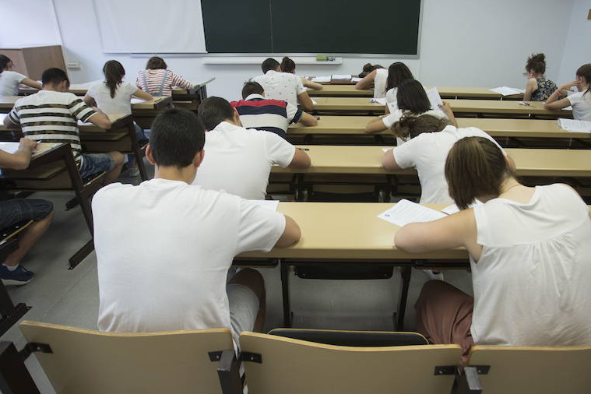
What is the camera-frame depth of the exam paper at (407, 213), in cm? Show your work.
Edge pixels: (377, 216), (445, 214)
Real size parallel to the image plane: about 29.1 cm
Size in pixels = sqrt((445 - 377)^2 + (216 - 214)^2) = 68 px
Focal length: about 370 px
Distance from the camera = focal length * real size / size in pixels = 370 * 29.1 / 68 = 158.3 cm
